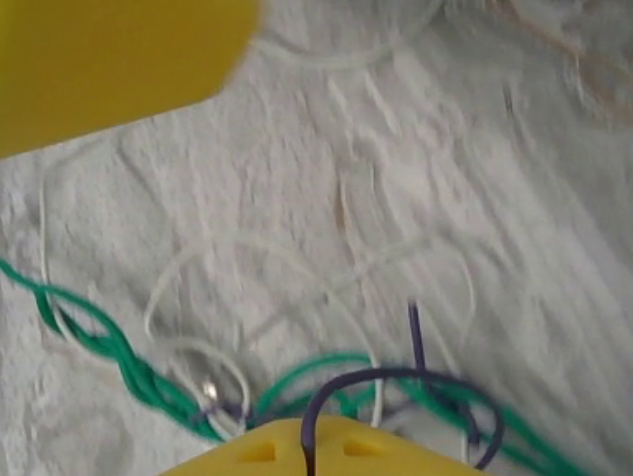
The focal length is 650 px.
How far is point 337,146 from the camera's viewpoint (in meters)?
0.198

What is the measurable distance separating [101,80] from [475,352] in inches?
4.93

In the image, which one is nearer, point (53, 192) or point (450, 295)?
point (450, 295)

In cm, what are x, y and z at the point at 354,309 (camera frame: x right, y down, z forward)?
(1.0, 2.0, 18.1)

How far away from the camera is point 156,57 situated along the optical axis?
0.223 feet

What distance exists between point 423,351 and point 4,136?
12.8cm

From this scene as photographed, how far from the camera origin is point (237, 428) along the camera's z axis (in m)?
0.180

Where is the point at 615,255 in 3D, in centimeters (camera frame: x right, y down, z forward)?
(7.2, 0.4, 15.7)

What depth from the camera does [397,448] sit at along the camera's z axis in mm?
81

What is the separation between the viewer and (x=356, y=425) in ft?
0.286

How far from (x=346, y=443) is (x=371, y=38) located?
5.97 inches

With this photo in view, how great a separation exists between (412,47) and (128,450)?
0.151 metres

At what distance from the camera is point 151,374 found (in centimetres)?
19.4

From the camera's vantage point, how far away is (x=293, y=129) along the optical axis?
207 mm

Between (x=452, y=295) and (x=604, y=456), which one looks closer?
(x=604, y=456)

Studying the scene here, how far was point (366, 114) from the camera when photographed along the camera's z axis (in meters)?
0.198

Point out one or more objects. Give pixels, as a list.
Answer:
- dark purple strand (422, 376)

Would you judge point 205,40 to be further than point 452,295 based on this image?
No
